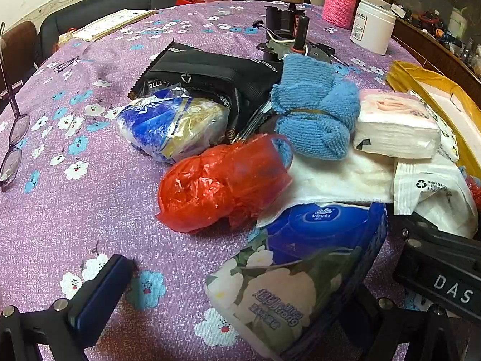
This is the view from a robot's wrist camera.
[request] Camera-to-blue floral tissue pack at (318,258) range?
[reply] 0.069 meters or so.
[request] How much is the width of the red plastic bag at (233,181)?
[reply] Around 0.041 meters across.
[request] How long is the red plastic bag at (233,181) in reality?
[reply] Looks like 0.061 meters.
[request] quick check: the blue knitted cloth at (310,85) or the white cloth at (362,178) closer to cam?
[reply] I'd say the blue knitted cloth.
